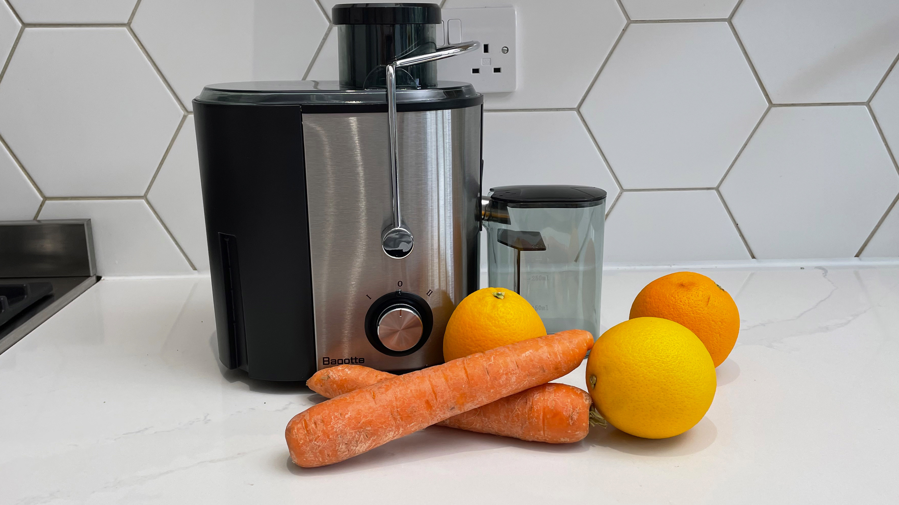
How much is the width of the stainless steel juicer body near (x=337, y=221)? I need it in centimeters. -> 21.4 centimeters
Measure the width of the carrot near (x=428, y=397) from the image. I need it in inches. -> 1.4 inches
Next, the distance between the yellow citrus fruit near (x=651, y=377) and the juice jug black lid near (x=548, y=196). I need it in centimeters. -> 19.8 centimeters
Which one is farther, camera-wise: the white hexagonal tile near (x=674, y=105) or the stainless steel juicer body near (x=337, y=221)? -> the white hexagonal tile
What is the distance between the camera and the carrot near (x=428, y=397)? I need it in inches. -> 23.3 inches
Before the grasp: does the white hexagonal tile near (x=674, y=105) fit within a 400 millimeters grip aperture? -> yes
